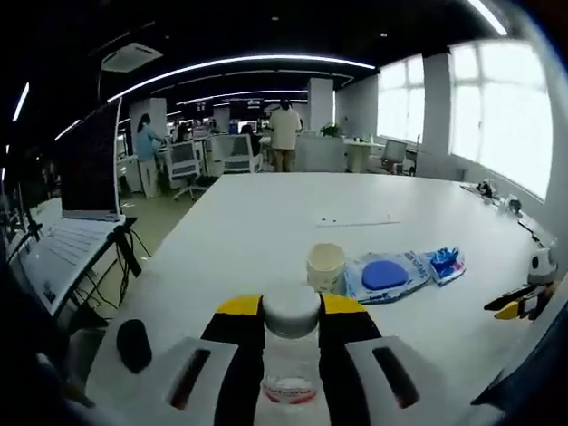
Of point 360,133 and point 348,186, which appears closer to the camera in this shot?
point 348,186

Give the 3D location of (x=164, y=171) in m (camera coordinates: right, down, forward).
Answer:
(-2.281, -0.771, 3.064)

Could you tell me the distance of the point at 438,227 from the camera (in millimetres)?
513

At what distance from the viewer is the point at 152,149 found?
2665mm

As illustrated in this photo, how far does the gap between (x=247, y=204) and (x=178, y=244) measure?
304 millimetres

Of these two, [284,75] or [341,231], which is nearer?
[341,231]

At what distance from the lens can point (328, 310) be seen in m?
0.084

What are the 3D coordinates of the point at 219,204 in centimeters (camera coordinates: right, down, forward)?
(-24.8, -3.3, 70.8)

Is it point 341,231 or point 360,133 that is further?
point 360,133

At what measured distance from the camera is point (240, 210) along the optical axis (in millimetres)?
656

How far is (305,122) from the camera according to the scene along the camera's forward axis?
225.38 inches

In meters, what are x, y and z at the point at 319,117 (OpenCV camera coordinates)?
(1.068, -2.945, 5.305)

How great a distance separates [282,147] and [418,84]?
285.0 centimetres

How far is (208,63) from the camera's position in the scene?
2.895 meters

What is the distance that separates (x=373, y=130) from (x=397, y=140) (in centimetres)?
106.9

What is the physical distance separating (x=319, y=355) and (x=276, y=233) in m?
0.349

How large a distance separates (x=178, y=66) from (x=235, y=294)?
15.009 ft

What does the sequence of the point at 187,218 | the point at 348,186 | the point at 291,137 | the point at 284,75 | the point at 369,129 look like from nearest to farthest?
the point at 187,218 < the point at 348,186 < the point at 291,137 < the point at 369,129 < the point at 284,75

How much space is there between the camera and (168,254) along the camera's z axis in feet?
1.399

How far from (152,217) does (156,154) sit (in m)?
1.275

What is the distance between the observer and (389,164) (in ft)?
8.553

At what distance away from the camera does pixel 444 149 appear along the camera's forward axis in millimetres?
1985

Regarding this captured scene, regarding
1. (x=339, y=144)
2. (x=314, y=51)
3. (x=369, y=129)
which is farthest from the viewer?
(x=369, y=129)
